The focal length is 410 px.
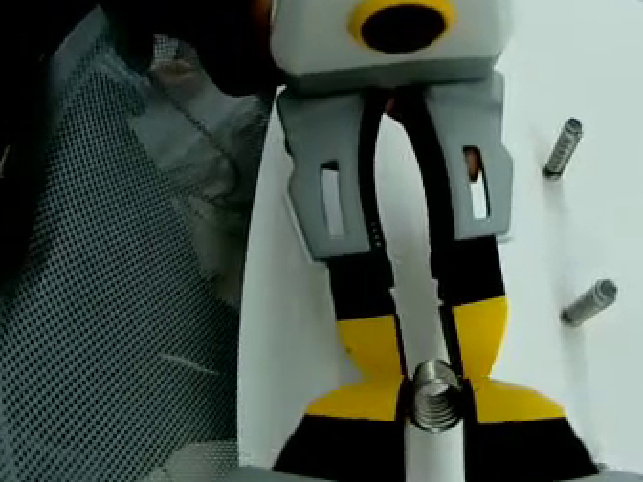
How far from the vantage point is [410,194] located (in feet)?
0.927

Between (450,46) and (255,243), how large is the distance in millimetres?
211

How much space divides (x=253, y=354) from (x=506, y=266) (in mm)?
177

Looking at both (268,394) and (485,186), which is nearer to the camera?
(485,186)

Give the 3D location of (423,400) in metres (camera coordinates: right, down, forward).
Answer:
(0.028, 0.050, 0.115)

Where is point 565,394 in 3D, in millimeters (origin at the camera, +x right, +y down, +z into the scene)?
(141, 101, 203)

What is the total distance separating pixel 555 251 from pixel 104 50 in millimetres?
354

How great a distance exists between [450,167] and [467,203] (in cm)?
1.4

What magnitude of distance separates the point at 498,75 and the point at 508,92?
0.677ft

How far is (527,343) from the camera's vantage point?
22.2 centimetres

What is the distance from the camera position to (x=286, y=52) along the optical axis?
11.3cm

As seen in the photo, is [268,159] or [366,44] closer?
[366,44]

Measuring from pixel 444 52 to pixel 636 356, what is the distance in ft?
0.763

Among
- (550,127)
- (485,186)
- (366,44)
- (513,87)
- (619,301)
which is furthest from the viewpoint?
(513,87)

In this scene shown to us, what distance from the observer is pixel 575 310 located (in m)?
0.204

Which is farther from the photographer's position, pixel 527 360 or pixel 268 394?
pixel 268 394

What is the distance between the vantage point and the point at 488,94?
0.132 metres

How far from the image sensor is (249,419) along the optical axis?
9.47 inches

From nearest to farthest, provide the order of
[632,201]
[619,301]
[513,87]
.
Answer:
[619,301]
[632,201]
[513,87]

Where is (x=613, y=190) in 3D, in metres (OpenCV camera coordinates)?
(0.220, -0.035, 0.247)

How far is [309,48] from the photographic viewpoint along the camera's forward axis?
108mm

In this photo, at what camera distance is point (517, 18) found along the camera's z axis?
346 millimetres

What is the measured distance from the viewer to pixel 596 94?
0.286 m
